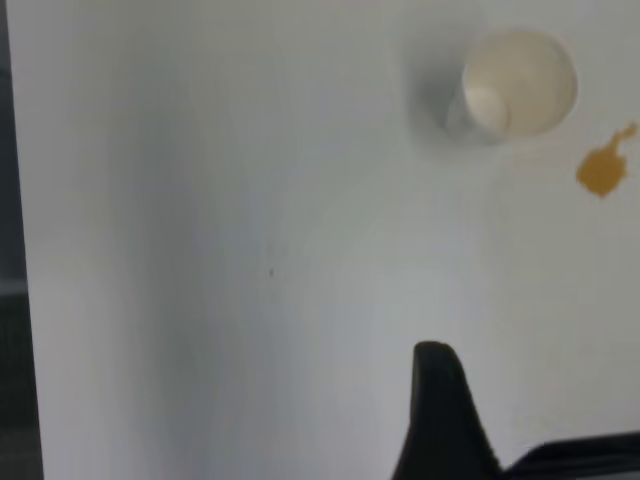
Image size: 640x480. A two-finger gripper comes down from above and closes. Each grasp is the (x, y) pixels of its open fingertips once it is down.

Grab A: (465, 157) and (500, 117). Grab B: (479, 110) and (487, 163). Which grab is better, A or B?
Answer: A

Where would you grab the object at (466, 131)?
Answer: [[450, 145], [483, 108]]

